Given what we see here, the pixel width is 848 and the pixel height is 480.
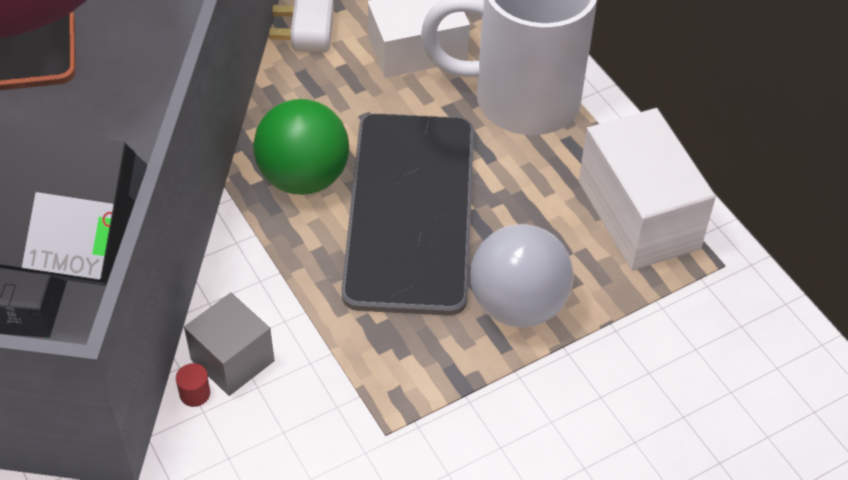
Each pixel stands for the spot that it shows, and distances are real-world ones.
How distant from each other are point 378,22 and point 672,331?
0.27m

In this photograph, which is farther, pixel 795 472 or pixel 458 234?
pixel 458 234

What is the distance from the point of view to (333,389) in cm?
74.8

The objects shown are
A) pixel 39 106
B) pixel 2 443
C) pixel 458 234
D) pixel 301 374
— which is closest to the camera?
pixel 2 443

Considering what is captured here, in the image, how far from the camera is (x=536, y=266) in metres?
0.73

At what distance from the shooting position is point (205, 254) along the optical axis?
80.3cm

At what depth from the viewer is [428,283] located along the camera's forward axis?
0.78 meters

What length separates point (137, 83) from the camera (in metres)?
0.88

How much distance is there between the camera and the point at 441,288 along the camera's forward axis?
778 mm

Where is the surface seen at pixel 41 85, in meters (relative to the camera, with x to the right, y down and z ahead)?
(-0.243, -0.098, 0.874)

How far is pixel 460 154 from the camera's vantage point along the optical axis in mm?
840

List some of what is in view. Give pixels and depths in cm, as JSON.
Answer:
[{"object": "cap", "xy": [193, 385], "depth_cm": 72.7}, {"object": "phone", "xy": [410, 215], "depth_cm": 81.0}]

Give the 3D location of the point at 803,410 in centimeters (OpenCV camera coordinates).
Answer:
(20.5, 9.2, 74.4)

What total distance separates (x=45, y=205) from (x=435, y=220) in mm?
224

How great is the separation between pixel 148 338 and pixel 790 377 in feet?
1.14

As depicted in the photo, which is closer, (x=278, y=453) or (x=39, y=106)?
(x=278, y=453)

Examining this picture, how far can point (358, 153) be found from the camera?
2.754 ft

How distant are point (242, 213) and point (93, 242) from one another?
0.411ft
